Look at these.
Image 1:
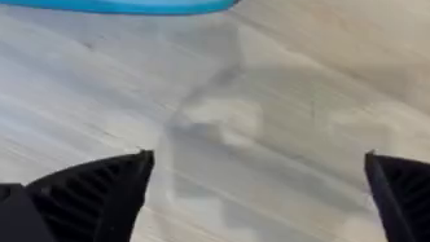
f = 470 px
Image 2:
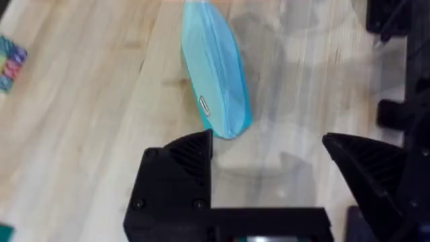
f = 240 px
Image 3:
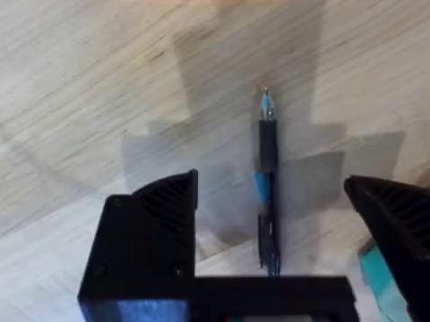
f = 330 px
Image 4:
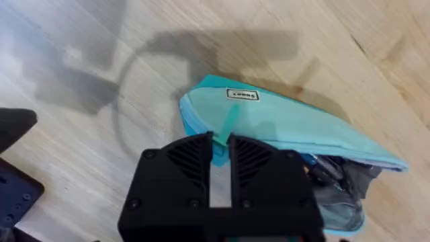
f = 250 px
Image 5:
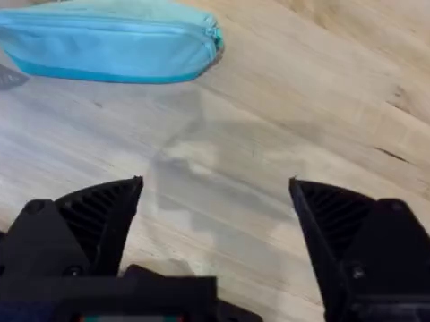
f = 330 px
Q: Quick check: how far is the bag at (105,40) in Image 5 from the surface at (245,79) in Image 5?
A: Approximately 6.9 inches.
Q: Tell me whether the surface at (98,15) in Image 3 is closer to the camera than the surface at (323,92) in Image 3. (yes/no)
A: Yes.
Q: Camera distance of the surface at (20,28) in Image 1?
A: Estimated at 16.3 inches.
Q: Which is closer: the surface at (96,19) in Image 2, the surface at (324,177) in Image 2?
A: The surface at (324,177) in Image 2.
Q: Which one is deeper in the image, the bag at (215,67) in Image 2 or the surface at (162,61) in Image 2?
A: Looks like the surface at (162,61) in Image 2.
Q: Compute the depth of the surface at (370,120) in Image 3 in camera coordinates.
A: I'd estimate 8.5 inches.
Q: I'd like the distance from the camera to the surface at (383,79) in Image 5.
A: Estimated at 17.0 inches.
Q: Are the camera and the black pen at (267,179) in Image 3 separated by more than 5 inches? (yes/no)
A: Yes.
